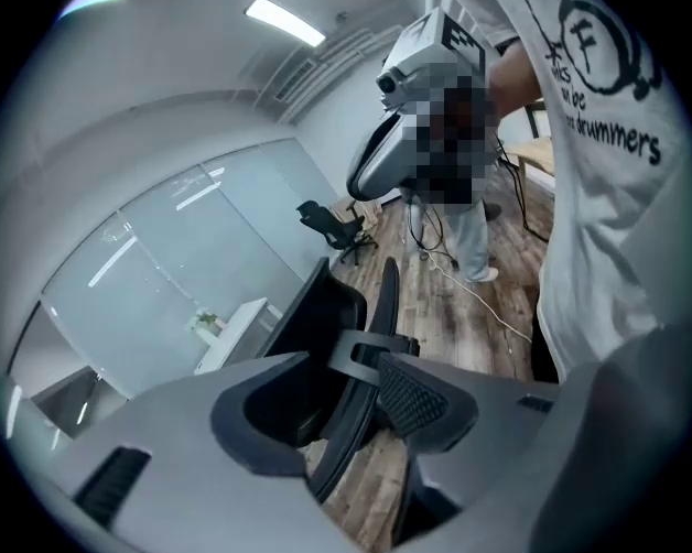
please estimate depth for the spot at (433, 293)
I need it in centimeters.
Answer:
119.6 cm, roughly.
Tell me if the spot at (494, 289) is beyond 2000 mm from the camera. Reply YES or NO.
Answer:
NO.
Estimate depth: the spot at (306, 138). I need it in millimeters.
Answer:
The camera is 2672 mm from the spot at (306, 138).
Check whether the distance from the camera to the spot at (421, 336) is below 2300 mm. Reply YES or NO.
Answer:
YES.
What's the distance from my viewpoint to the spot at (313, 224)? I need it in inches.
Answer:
It's about 76.8 in away.
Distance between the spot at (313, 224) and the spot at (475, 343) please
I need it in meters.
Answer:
I get 1.931 m.
